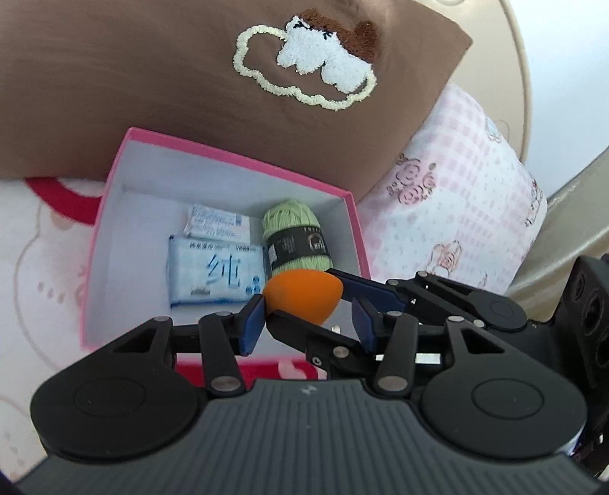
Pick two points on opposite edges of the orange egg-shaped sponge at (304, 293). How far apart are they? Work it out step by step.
True span: about 4.4 cm
Edges: (266, 285), (338, 302)
Span in pixels = sqrt((338 - 266)^2 + (302 - 285)^2) = 74 px
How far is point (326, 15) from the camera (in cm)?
23.2
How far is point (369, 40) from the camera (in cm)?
25.1
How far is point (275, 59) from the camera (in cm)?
24.5
